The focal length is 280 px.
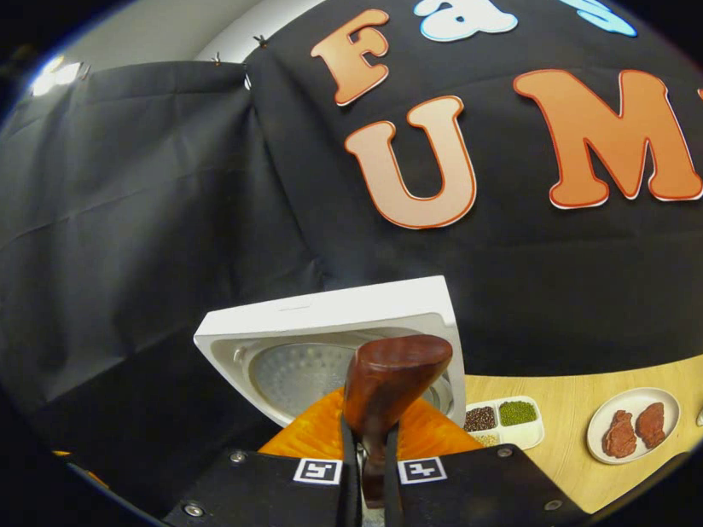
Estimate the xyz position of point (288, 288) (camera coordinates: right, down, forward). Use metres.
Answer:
(-0.205, 0.093, 0.879)

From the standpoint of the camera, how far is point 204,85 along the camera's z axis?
2.395 feet

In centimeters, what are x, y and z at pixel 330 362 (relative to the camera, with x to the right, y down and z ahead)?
(-1.8, 9.2, 21.2)

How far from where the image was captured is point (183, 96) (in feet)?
2.19

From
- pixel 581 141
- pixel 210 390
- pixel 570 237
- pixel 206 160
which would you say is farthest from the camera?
pixel 206 160

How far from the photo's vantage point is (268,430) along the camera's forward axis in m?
0.62

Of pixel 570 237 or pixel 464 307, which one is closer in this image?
pixel 570 237

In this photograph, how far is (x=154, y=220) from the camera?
0.59 meters

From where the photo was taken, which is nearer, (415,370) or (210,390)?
(415,370)

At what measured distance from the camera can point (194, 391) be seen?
55.6 cm

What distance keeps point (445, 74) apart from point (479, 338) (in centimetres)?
76.3

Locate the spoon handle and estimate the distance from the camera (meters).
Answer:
[381, 395], 0.082 meters

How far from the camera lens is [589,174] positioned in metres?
0.36

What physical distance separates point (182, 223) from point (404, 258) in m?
0.63

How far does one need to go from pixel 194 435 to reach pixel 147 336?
1.047ft

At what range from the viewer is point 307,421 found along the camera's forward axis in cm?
9.9

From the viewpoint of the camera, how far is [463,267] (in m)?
0.63

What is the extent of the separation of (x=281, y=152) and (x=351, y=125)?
31.8 cm
